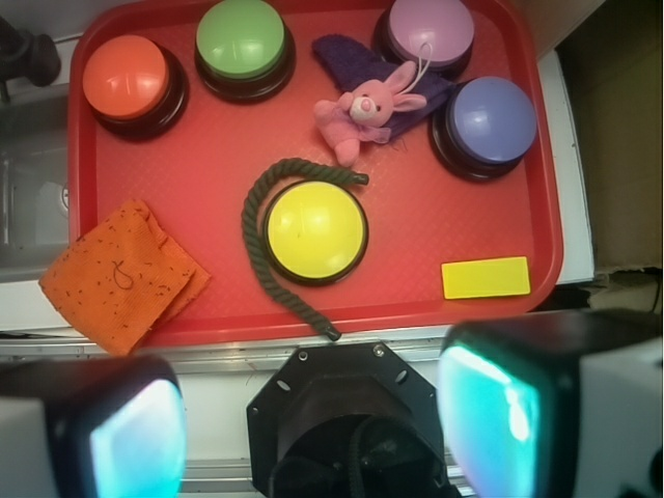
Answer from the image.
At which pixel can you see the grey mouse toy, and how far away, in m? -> no grey mouse toy visible
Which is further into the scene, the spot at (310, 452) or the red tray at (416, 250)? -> the red tray at (416, 250)
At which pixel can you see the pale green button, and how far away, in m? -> (241, 38), 0.26 meters
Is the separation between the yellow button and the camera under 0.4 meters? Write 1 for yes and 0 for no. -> 1
